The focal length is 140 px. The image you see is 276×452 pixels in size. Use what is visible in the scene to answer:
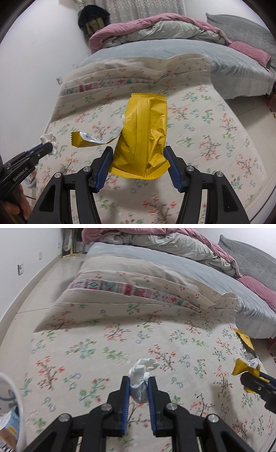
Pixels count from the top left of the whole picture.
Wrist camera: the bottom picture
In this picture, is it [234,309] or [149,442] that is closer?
[149,442]

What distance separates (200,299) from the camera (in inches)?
13.10

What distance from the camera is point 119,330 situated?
276mm

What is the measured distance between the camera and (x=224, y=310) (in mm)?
410

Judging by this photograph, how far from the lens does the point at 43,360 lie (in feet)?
0.61

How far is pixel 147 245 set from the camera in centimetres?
85.7

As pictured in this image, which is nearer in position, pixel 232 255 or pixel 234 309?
pixel 234 309

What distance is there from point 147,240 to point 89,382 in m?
1.04

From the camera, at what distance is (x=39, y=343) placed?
208mm

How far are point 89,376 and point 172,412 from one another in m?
0.16

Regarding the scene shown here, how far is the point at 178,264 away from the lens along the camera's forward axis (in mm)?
525

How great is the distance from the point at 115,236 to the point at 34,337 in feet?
2.86

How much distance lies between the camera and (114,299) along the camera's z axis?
25.5 cm

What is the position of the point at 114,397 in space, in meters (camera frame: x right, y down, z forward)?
(-0.016, 0.037, 0.084)

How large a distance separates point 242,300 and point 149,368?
23.17 inches

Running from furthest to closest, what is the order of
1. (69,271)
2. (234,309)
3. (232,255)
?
(232,255), (69,271), (234,309)

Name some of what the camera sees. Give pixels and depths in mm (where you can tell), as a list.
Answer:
- floral bedspread (100, 340): 247 mm
- white bin (16, 396)
- crumpled white tissue (142, 373): 118 mm

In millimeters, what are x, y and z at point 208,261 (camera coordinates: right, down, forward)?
(712, -821, 1108)
